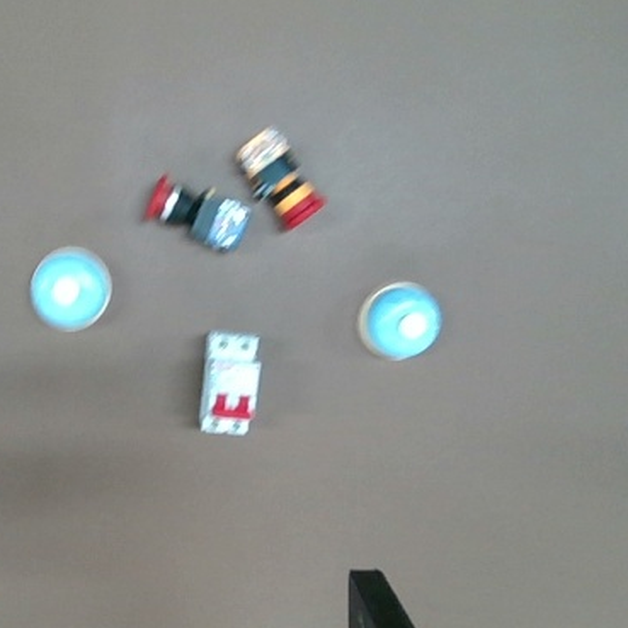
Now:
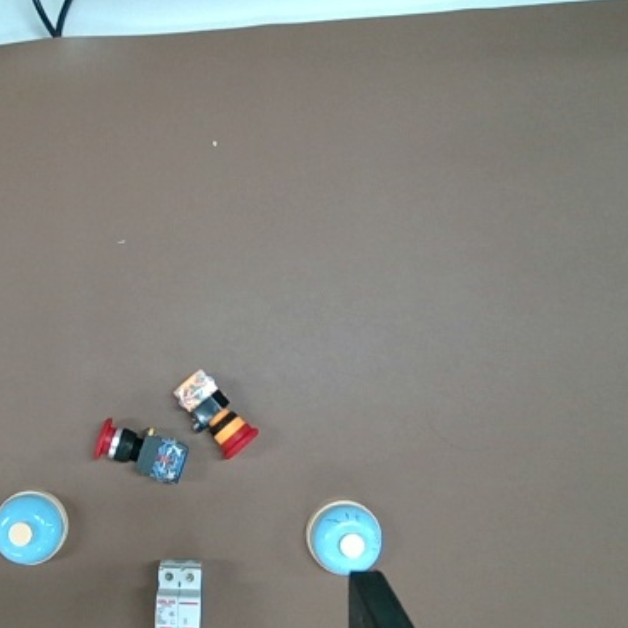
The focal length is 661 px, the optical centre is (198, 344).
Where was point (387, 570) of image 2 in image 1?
[439, 357]
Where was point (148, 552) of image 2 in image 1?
[196, 322]
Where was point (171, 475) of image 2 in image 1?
[227, 243]
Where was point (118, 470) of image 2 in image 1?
[170, 234]
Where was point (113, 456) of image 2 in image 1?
[166, 219]
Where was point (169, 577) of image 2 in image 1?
[223, 345]
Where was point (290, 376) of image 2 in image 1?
[362, 147]
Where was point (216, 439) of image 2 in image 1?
[278, 209]
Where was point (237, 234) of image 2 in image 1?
out of view
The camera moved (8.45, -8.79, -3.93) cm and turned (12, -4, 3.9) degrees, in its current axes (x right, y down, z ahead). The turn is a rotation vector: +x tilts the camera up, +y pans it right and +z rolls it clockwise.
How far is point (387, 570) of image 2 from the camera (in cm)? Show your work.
Match in image 1: (439, 357)
Lens distortion: small
Corrected for the turn = (439, 357) rotated by (-12, 4, -3.9) degrees = (505, 481)
Disparity in x = 505 - 387 = 118 px
Pixels from centre = 505 - 198 = 307 px
Depth = (focal length * move right - pixels from centre * move ahead) / disparity = (661 * 8.45 - 307 * (-3.93)) / 118 = (5585.45 - (-1206.51)) / 118 = 6791.96 / 118 = 57.6 cm
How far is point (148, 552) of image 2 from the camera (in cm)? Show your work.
Match in image 1: (196, 322)
Lens distortion: small
Corrected for the turn = (196, 322) rotated by (-12, 4, -3.9) degrees = (246, 460)
Disparity in x = 246 - 148 = 98 px
Pixels from centre = 246 - 198 = 48 px
Depth = (focal length * move right - pixels from centre * move ahead) / disparity = (661 * 8.45 - 48 * (-3.93)) / 98 = (5585.45 - (-188.64)) / 98 = 5774.09 / 98 = 58.9 cm
